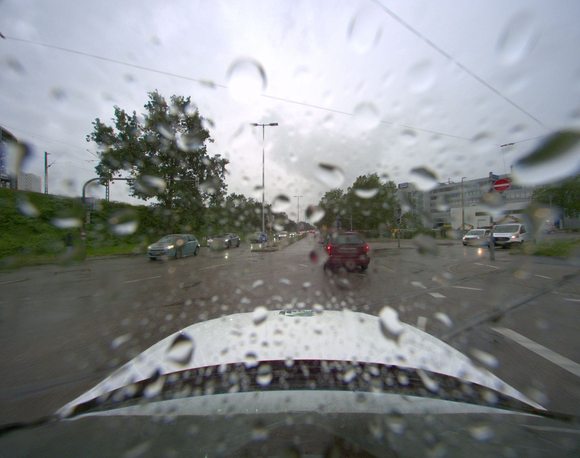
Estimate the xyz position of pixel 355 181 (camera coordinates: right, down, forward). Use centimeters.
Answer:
(1687, -1234, 5914)

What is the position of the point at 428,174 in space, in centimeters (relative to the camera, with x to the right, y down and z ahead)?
(740, -290, 1191)

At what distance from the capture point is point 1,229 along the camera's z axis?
16604 mm

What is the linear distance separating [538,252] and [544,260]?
395cm

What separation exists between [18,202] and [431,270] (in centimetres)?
3443

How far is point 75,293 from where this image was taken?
5.53m

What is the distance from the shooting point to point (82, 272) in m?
8.90

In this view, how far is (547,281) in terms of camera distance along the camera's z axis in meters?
6.10

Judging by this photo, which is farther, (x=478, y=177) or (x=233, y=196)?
(x=233, y=196)

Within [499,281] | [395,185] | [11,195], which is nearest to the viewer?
[499,281]

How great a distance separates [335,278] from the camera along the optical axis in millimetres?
7276

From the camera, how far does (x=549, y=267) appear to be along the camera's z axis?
7887mm

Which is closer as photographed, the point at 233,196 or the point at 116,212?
the point at 116,212

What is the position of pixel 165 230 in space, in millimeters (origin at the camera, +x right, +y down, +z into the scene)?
(-21404, 536, 36257)

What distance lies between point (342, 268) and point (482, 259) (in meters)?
8.48

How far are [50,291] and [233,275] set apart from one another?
4.74 metres

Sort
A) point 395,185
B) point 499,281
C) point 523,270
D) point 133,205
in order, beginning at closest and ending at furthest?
point 499,281 → point 523,270 → point 133,205 → point 395,185

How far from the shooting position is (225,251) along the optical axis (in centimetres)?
1828

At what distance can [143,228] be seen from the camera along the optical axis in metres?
31.5

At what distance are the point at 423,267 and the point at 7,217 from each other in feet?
100

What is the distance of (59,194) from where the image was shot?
26.1m

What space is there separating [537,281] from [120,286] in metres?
11.7

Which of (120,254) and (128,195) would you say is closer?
(120,254)
